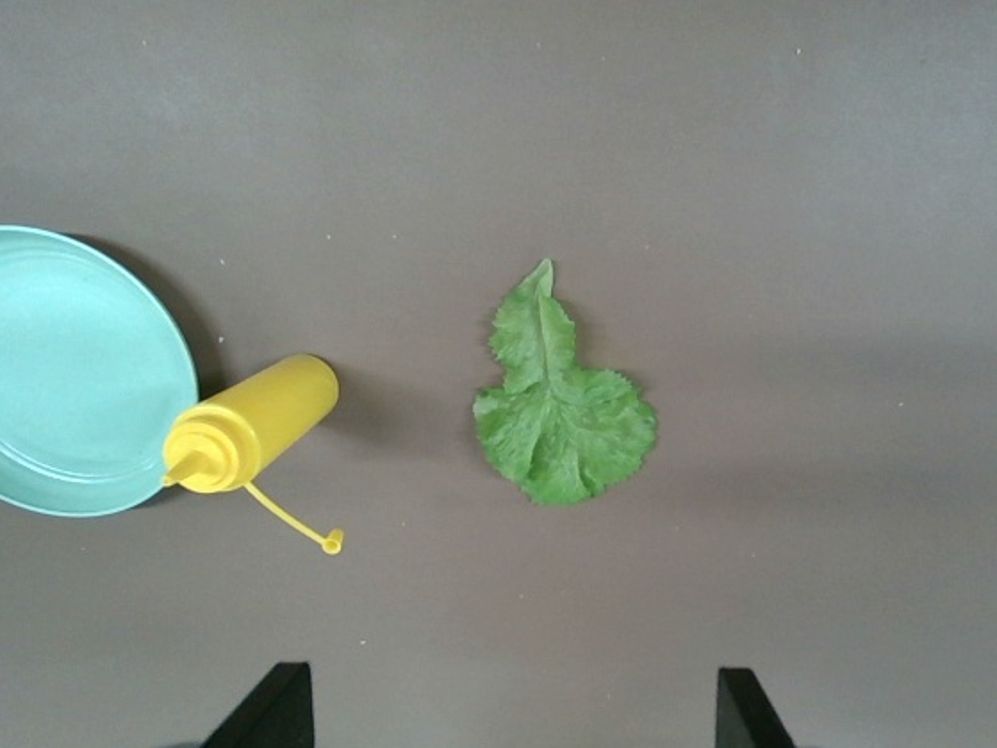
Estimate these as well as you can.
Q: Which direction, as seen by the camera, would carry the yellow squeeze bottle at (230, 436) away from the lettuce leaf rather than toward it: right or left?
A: left
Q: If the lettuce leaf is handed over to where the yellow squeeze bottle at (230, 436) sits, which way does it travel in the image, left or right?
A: left
